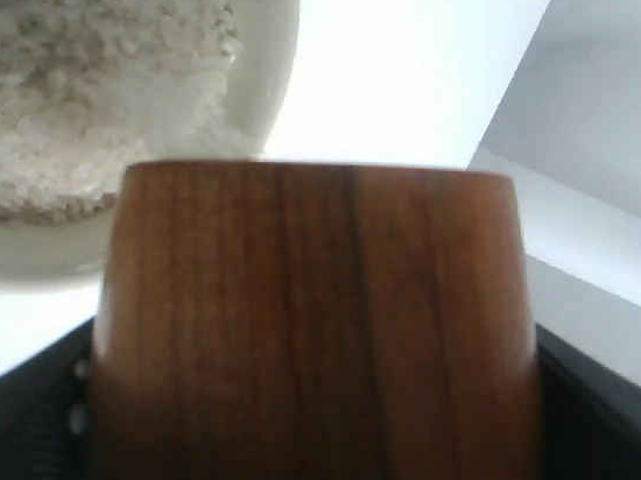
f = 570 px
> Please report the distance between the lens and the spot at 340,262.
7.8 cm
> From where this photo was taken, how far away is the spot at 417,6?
30.3 cm
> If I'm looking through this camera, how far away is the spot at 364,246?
7.9 cm
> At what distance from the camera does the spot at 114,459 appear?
8.0 cm
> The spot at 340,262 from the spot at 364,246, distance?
0.4 cm
